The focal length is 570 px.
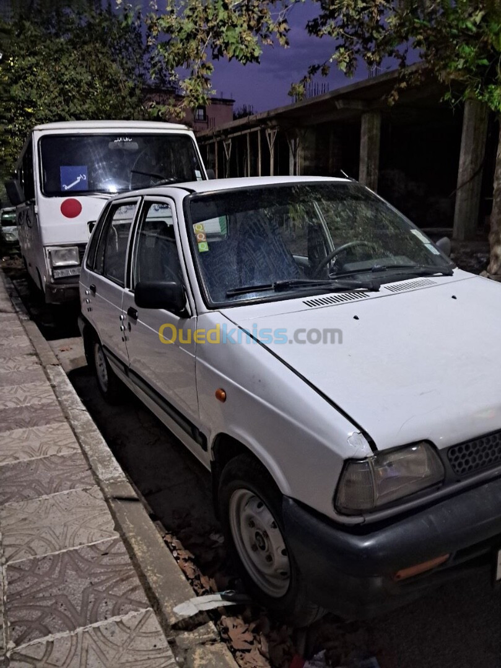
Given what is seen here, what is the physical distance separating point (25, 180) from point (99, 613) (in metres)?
7.16

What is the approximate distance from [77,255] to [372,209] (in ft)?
15.0

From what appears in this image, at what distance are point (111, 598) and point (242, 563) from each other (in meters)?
0.64

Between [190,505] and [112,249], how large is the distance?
209cm

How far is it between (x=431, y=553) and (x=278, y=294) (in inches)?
55.9

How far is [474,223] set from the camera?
12.1 m

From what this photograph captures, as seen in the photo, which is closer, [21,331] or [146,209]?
[146,209]

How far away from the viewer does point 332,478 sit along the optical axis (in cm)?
198

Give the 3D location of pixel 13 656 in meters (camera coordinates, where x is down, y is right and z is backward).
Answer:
(1.34, -0.99, -2.39)

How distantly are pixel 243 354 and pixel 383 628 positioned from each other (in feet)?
4.57

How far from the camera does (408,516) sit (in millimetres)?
2011

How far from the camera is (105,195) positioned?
7.09 m

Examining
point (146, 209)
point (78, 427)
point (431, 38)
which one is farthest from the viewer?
point (431, 38)

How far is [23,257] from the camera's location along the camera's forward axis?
1130 centimetres

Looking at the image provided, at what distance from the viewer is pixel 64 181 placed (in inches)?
279

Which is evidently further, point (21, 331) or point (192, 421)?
point (21, 331)

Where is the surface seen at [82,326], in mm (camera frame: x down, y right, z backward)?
(-69, -1619, -5528)

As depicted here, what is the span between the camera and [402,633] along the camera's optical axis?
2.54m

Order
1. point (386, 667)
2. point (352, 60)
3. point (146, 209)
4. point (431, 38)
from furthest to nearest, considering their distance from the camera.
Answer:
point (352, 60)
point (431, 38)
point (146, 209)
point (386, 667)

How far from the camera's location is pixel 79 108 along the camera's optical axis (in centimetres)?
1902

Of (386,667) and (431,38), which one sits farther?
(431,38)

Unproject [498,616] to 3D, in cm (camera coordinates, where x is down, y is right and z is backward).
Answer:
(128, 112, -259)

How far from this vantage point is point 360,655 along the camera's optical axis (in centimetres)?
243
